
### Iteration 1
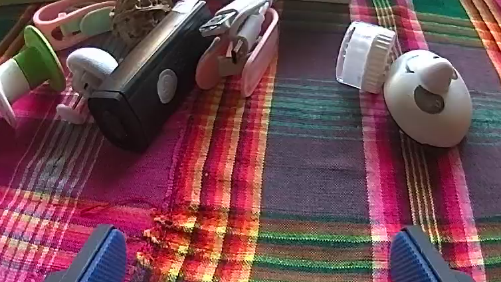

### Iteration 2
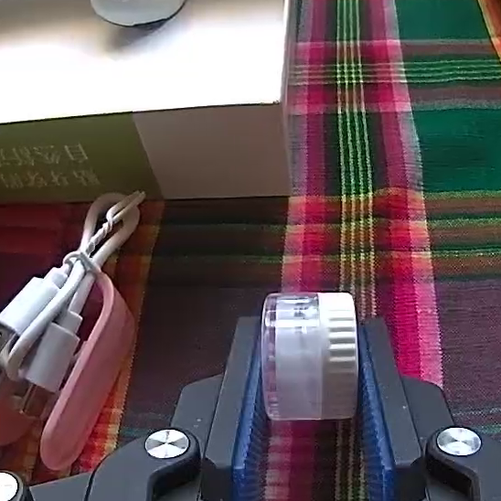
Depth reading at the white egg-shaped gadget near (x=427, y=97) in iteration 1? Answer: 140 mm
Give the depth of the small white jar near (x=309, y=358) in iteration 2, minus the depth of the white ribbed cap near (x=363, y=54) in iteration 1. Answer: -49 mm
